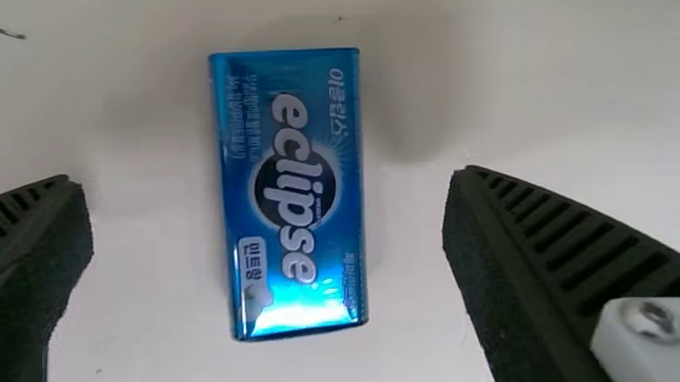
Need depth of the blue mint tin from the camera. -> about 0.12 m
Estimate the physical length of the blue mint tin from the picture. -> about 0.07 m
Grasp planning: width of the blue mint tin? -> about 0.04 m
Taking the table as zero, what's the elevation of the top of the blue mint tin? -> about 0.02 m
